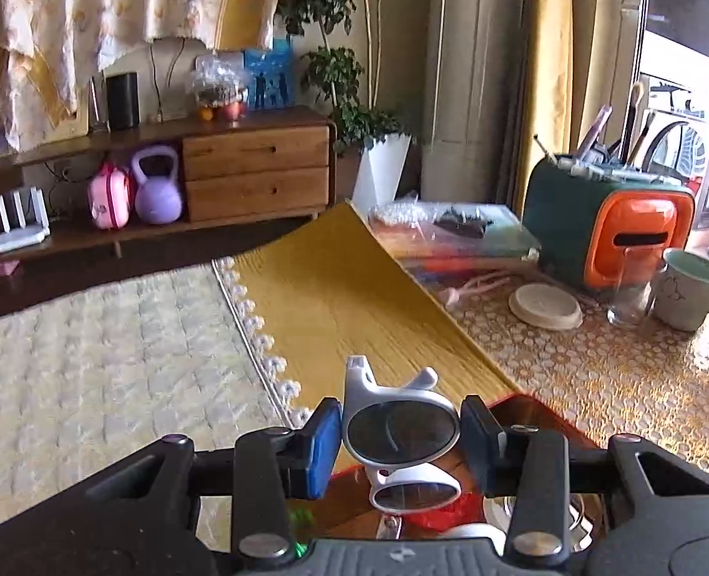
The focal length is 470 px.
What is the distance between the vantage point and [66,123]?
143.0 centimetres

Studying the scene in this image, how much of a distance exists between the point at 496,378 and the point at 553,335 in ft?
0.356

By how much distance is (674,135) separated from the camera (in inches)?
62.31

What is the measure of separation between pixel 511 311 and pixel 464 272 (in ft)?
0.248

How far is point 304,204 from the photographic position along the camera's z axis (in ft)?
5.337

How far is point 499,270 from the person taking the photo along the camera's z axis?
54.1cm

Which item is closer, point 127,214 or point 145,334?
point 145,334

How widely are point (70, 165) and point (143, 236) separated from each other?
531 mm

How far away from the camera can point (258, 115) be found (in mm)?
1619

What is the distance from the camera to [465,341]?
0.420 m

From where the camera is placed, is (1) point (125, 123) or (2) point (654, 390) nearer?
(2) point (654, 390)

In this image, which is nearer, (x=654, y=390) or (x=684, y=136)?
(x=654, y=390)

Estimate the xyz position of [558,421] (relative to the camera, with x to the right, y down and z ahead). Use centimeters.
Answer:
(12.5, 8.3, 26.3)

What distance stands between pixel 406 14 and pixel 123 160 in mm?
1165

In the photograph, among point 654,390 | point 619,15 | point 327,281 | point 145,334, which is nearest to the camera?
point 654,390

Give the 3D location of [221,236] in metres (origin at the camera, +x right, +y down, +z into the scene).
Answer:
(-0.484, -0.187, 1.641)

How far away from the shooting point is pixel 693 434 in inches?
12.24

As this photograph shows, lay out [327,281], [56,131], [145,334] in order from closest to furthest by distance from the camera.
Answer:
1. [145,334]
2. [327,281]
3. [56,131]

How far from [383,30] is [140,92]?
956mm

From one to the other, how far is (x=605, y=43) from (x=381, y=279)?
141.6cm

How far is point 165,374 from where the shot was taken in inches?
15.11

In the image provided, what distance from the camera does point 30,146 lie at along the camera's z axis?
1390mm

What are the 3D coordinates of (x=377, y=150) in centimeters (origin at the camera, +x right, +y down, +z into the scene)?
(7.5, -49.1, 161.6)
